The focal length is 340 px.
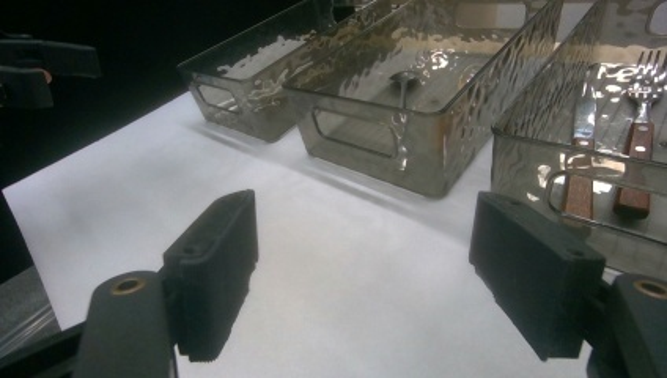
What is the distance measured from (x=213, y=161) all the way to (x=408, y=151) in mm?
233

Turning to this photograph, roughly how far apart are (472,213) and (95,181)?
1.383 ft

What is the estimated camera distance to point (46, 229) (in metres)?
0.357

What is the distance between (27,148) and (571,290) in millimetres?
890

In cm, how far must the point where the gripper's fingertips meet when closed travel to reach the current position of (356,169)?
19.4

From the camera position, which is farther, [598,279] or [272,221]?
[272,221]

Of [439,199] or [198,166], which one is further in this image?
[198,166]

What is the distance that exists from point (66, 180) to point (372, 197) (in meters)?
0.396

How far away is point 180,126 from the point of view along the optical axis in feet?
1.548

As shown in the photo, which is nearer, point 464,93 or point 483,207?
point 483,207

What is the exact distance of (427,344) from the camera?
7.36 inches

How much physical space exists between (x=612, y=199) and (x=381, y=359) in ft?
0.608

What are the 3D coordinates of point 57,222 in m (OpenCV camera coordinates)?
(-0.293, 0.036, 0.360)

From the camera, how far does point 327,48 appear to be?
39.4cm

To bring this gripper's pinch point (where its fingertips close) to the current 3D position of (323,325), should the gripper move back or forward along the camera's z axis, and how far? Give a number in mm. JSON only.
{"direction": "forward", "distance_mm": 96}

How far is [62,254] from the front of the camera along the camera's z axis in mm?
320

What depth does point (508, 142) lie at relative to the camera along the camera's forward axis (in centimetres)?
18.2

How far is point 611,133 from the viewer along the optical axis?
27.3cm

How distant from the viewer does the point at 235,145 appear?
1.306ft

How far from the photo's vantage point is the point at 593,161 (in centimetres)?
16.0

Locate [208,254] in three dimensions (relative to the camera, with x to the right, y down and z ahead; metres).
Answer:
(-0.024, 0.013, 0.067)

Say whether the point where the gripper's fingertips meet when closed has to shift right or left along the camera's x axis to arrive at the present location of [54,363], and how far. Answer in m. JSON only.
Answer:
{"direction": "left", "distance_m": 0.057}

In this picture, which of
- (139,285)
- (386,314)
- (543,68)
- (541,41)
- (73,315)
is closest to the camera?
(139,285)

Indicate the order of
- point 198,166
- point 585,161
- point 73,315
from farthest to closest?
point 198,166 > point 73,315 > point 585,161

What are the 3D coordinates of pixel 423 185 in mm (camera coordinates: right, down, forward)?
(69, -3, 259)

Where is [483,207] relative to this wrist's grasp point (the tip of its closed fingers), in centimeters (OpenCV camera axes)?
(3.2, -0.2, -2.1)

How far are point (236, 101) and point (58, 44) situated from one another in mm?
153
